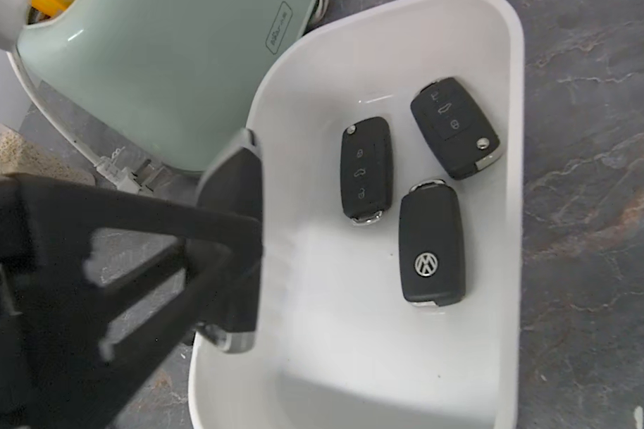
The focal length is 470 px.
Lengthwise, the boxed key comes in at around 6.6 cm.
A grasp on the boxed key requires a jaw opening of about 3.4 cm.
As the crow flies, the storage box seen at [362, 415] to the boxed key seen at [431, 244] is 9.5 cm.
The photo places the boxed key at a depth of 25.7 cm.
